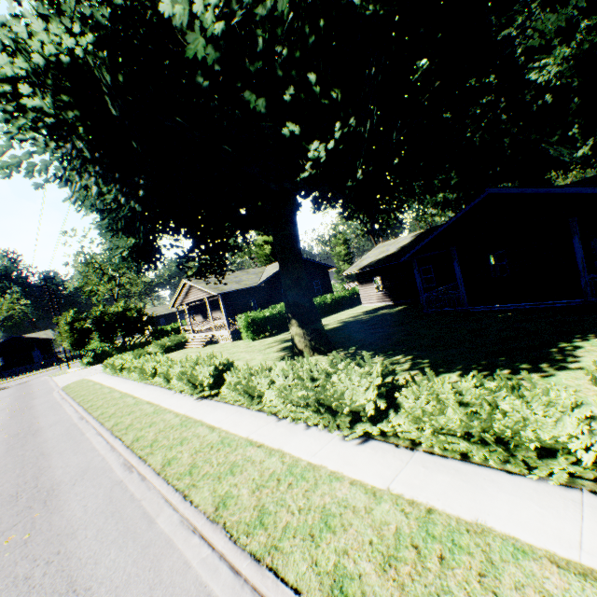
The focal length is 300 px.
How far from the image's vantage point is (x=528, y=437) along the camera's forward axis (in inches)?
169

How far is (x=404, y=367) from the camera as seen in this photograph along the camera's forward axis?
10.2 meters

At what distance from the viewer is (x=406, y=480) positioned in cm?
478

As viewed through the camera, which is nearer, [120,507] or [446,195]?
[120,507]

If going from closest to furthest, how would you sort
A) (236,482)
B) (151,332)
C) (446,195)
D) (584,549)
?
(584,549) < (236,482) < (446,195) < (151,332)

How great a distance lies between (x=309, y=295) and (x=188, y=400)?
7.10m

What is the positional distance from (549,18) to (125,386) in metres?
32.9

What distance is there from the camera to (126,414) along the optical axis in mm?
12047

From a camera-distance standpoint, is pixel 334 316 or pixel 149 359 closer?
pixel 149 359

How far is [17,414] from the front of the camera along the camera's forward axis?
17.7 meters

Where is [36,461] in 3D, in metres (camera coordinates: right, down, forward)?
(-8.46, 5.27, 9.66)

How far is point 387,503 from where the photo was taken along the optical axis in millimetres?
4414

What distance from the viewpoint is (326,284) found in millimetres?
36000

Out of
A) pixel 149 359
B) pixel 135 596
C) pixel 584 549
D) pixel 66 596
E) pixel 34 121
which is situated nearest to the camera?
pixel 584 549

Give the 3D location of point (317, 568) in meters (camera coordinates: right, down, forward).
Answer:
(0.24, 3.32, 3.67)

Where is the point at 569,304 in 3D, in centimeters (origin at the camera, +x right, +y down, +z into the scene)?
(1139, 25, 1255)

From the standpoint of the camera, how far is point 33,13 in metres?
8.48

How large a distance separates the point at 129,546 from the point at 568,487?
6.67 metres

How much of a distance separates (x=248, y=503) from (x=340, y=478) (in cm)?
164

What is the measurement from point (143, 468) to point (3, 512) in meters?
3.26

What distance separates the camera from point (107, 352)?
37438 mm

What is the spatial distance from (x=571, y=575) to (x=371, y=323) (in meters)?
16.9

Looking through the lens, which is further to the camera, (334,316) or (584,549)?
(334,316)
